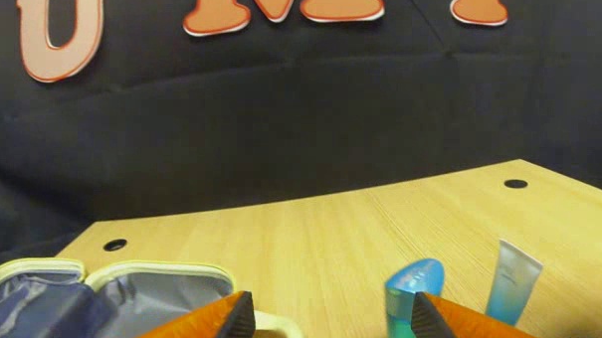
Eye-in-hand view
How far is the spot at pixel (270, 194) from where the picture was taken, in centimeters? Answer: 71.9
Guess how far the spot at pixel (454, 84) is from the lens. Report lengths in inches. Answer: 25.2
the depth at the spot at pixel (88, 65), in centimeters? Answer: 54.2
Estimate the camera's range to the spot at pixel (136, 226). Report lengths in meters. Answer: 0.673
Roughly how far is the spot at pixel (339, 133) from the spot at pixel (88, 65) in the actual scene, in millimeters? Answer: 586
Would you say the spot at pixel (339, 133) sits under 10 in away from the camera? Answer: no
